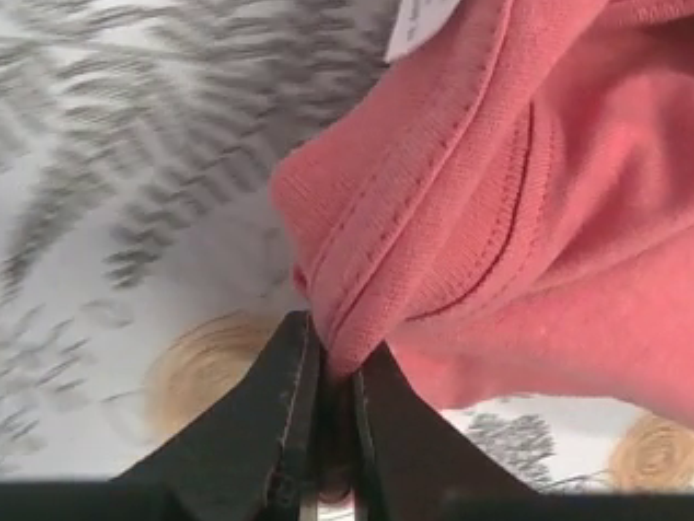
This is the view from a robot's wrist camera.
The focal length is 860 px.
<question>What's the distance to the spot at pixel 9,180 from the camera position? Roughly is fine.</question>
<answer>16 cm</answer>
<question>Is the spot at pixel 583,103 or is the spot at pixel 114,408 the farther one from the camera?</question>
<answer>the spot at pixel 114,408</answer>
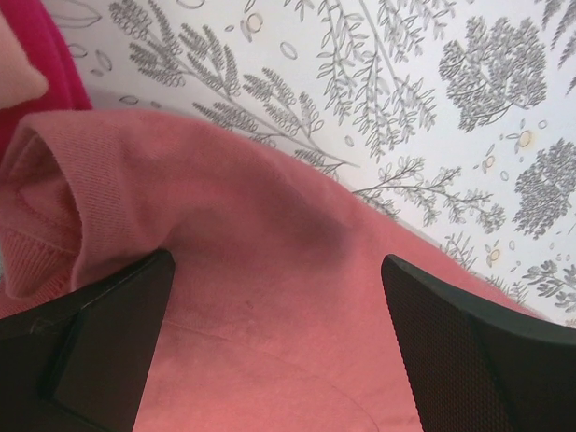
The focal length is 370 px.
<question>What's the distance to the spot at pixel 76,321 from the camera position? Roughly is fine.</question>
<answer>8 cm</answer>
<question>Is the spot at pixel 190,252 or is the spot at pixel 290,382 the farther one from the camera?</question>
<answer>the spot at pixel 290,382</answer>
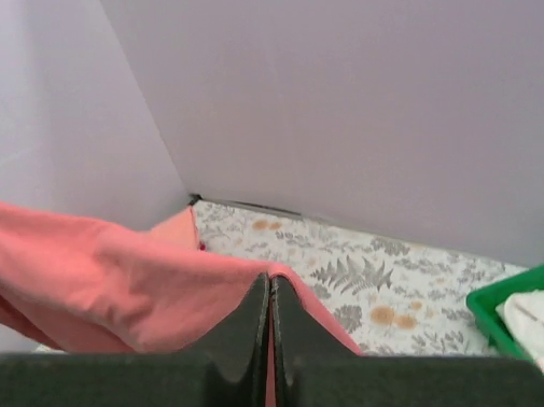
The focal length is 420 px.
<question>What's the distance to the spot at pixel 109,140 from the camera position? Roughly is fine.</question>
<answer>97 cm</answer>
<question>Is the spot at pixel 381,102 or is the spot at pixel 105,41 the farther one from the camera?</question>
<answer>the spot at pixel 105,41</answer>
